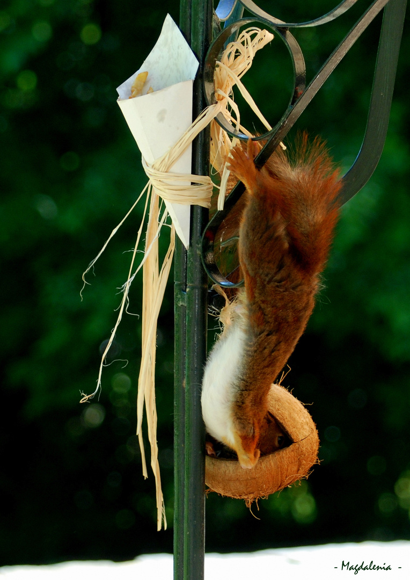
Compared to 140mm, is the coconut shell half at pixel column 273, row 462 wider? No.
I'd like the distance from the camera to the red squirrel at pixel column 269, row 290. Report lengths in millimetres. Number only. 653
